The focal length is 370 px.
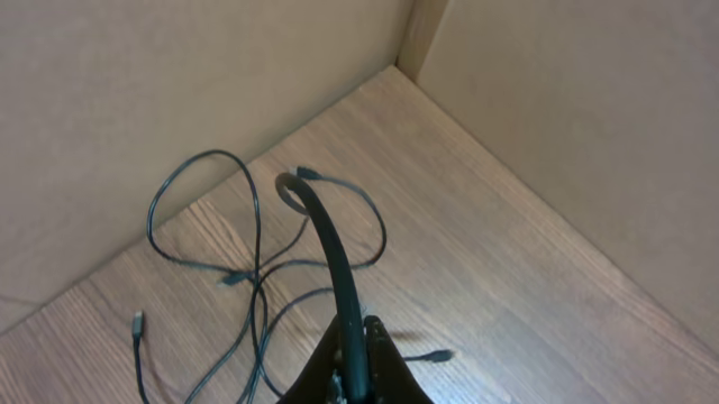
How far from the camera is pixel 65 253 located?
1.375 feet

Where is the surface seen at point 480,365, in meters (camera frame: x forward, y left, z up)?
(0.472, -0.155, -0.212)

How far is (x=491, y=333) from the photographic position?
488 millimetres

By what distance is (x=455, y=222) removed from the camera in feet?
1.785

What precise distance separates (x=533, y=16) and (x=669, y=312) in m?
0.457

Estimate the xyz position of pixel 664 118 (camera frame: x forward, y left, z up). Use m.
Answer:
(0.369, -0.311, 0.086)

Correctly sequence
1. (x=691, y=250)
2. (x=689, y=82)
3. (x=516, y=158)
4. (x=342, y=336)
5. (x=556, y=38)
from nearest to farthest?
(x=342, y=336) → (x=689, y=82) → (x=556, y=38) → (x=691, y=250) → (x=516, y=158)

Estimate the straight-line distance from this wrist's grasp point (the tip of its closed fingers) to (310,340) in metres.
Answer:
0.396

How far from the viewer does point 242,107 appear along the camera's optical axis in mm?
451

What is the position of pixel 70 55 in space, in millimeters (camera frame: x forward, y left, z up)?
(268, 216, 109)

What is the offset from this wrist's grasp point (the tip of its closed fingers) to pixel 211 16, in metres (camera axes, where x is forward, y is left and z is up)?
(0.231, 0.133, 0.202)

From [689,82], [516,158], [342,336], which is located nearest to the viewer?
[342,336]

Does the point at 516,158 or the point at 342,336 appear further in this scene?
the point at 516,158

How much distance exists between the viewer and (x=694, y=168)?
1.234 ft

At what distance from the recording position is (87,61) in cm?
28.0

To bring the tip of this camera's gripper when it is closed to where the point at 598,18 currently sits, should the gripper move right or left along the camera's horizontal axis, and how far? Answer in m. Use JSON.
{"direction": "right", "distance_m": 0.237}

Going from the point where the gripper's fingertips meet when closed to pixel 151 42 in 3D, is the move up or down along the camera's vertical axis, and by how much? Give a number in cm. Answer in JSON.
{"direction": "up", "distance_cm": 16.9}

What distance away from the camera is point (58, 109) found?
11.50 inches

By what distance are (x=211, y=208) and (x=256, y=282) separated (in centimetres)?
12.4

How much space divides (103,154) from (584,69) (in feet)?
1.684

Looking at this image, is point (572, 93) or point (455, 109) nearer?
point (572, 93)

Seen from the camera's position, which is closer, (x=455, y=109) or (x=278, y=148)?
(x=278, y=148)

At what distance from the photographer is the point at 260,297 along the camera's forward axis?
0.473m

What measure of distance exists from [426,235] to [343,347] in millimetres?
470

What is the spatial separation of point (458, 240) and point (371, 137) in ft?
0.687

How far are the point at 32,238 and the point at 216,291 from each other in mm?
196

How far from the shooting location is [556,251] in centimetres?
54.5
